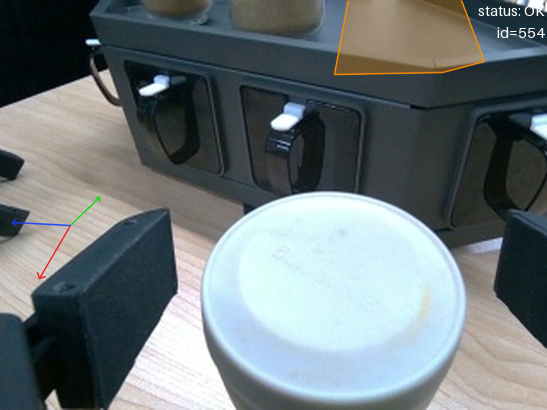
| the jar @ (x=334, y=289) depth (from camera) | 2.6 in. |
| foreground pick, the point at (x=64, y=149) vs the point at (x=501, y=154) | The point at (x=501, y=154). |
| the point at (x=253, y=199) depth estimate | 9.8 in. |
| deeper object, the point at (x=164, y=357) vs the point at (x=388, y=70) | The point at (x=164, y=357). |
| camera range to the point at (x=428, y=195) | 6.9 in. |
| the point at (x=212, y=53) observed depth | 8.2 in. |
